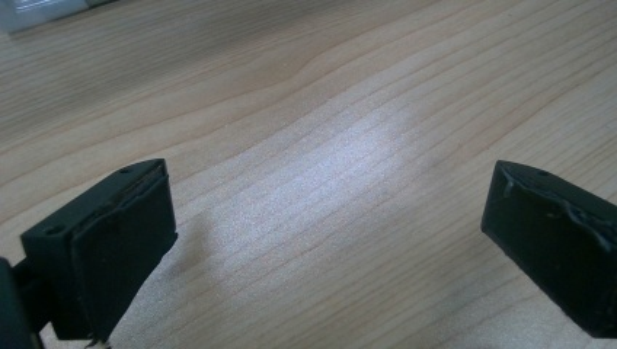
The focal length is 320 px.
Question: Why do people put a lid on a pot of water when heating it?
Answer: The lid traps heat and steam, so the water boils sooner.

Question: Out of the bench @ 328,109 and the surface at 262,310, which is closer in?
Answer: The surface at 262,310

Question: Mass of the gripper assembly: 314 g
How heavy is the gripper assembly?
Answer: 314 g

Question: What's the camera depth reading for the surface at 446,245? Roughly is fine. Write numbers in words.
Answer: One hundred thirteen millimetres

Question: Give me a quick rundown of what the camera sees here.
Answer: Two dark gripper fingers come in from the left and right edges over a light wood-grain surface. The area between them is empty apart from a soft bright reflection. Part of a clear or greyish item, possibly plastic, shows in the top left corner.

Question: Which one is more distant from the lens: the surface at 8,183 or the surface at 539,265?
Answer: The surface at 8,183

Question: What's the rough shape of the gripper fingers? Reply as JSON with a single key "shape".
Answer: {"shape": "blocky wedge"}

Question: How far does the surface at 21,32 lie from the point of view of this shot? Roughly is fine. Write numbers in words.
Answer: One hundred thirty-nine millimetres

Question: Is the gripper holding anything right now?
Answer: No, nothing's in it.

